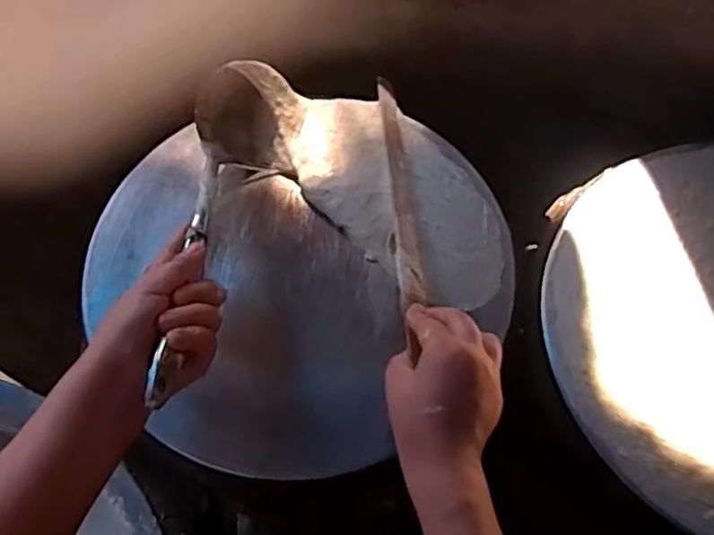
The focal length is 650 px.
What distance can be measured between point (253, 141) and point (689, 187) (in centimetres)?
41.5

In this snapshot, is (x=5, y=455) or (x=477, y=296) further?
(x=477, y=296)

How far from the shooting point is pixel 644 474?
0.50 m

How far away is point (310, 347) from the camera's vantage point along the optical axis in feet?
1.79

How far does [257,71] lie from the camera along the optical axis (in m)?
0.60

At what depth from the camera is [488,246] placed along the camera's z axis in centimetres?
58.9

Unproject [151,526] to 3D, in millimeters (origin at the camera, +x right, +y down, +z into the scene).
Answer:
(-188, 236, 592)

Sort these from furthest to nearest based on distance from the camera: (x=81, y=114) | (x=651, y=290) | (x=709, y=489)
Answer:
1. (x=81, y=114)
2. (x=651, y=290)
3. (x=709, y=489)

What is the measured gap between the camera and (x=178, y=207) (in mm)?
616

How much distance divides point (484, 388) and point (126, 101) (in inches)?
32.62

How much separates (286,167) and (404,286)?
175 millimetres

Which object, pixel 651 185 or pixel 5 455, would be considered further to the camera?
pixel 651 185

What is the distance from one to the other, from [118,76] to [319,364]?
71.3cm

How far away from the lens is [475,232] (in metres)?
0.60

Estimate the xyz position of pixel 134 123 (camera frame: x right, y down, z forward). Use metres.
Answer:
(-0.361, -0.233, 1.053)

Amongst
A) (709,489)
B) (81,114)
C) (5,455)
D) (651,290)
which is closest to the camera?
(5,455)

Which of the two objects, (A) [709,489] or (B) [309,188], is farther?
(B) [309,188]

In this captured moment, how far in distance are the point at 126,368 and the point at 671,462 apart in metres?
0.41

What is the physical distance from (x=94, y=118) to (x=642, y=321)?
83.8 cm

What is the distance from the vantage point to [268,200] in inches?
23.86

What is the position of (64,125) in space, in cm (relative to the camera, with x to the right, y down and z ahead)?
(-43.3, -21.0, 95.9)

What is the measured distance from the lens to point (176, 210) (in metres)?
0.61

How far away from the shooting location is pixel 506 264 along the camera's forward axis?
1.903ft
